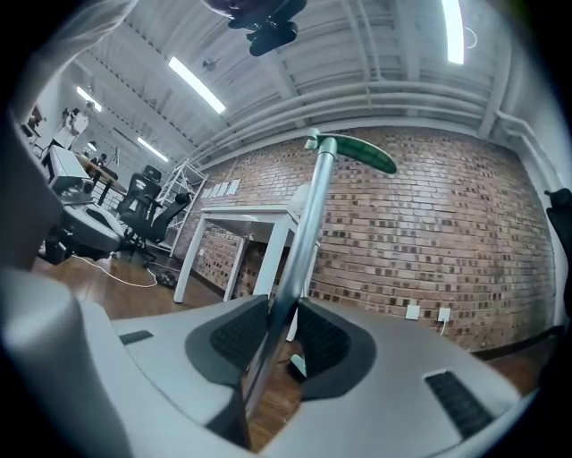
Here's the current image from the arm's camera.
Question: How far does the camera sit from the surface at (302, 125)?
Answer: 1.786m.

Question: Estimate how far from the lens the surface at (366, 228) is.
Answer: 0.935m.

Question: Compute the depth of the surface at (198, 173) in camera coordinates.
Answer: 2.455m.

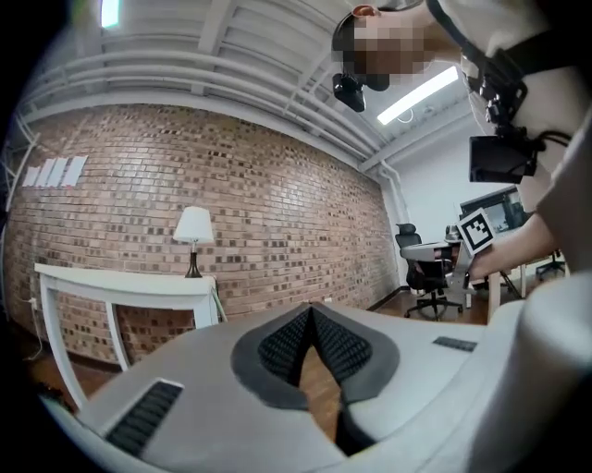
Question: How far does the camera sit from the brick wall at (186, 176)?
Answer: 0.855m.

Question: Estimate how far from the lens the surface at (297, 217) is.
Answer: 1.343m.

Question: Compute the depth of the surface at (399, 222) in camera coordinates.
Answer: 2.404m.

